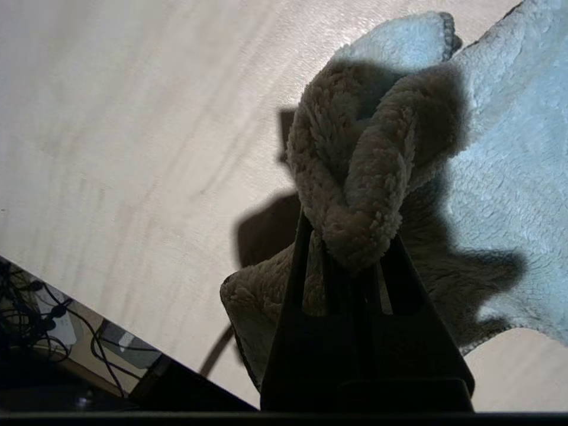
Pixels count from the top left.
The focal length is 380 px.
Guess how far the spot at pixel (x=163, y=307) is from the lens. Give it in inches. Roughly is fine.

9in

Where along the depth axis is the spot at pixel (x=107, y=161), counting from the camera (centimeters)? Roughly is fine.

21cm

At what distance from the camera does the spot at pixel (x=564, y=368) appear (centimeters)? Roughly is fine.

19cm

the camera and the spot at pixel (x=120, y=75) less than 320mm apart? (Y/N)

Y

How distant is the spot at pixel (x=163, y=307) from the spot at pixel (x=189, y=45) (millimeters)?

142mm

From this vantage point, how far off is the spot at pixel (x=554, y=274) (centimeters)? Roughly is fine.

16cm

